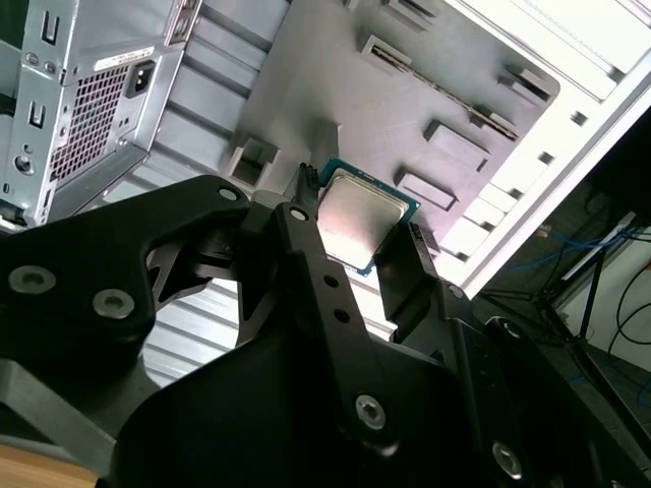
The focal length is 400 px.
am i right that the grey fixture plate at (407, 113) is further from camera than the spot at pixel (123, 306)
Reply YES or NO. YES
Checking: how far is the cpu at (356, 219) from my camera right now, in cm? About 15.3 centimetres
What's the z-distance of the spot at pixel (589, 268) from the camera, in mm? About 1250 millimetres
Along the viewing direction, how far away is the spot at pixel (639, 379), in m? About 1.593 metres
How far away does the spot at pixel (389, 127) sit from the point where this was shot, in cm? About 33.7 centimetres
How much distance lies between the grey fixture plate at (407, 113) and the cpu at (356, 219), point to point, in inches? About 8.3 inches
